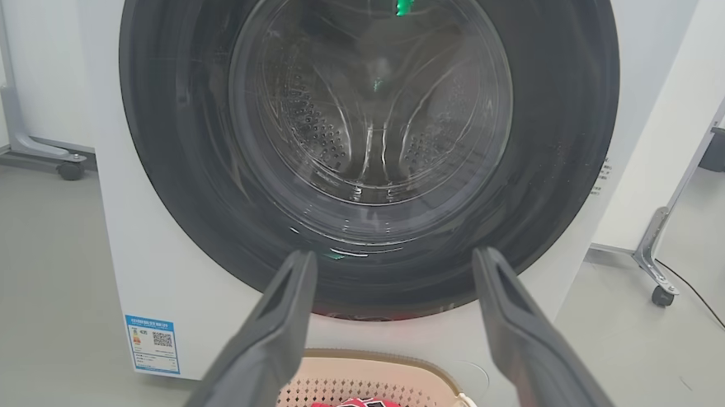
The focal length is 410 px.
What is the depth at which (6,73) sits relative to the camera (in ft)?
3.233

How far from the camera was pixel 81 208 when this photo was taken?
3.052 ft

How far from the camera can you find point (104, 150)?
0.415 metres

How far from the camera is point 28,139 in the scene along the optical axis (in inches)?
41.91

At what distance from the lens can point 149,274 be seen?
0.483m

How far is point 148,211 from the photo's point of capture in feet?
1.466
